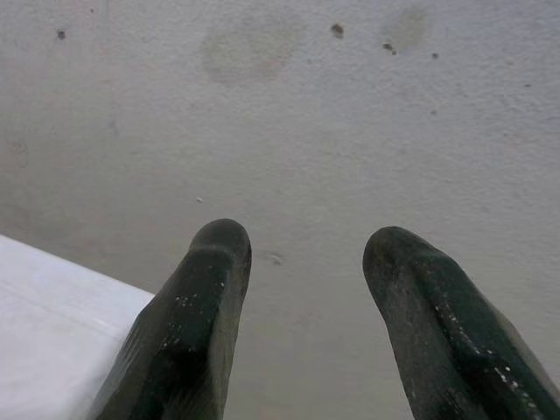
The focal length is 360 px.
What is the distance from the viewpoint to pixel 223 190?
316mm

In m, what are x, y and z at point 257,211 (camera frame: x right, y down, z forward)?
(-0.022, 0.002, 0.312)

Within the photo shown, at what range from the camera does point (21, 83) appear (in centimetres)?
34.8

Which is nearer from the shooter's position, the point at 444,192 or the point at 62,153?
the point at 444,192

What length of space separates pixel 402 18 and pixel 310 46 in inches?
2.39

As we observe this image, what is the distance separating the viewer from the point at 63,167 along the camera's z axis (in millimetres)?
379

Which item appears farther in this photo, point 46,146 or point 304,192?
point 46,146

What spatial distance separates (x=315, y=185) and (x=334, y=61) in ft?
0.301

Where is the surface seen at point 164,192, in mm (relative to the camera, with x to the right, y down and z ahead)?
(-114, -16, 343)

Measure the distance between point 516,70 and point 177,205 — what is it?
0.285 m

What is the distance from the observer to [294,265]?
1.049 ft

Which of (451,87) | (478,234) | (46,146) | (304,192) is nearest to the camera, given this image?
(451,87)

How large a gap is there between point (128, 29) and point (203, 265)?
0.938 feet

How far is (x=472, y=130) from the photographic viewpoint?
226mm

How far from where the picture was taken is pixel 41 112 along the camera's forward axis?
1.167 feet

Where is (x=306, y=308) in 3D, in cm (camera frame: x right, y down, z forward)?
(2.2, 9.3, 33.4)

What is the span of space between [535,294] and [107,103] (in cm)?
38.0

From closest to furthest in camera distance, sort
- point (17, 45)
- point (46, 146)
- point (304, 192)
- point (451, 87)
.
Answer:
point (451, 87) < point (304, 192) < point (17, 45) < point (46, 146)

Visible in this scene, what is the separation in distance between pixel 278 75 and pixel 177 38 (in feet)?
0.286

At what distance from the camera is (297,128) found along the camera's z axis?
0.880 feet

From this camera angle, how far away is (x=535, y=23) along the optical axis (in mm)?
195

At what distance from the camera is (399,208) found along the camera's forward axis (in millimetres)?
264

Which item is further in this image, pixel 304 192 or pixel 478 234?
pixel 304 192
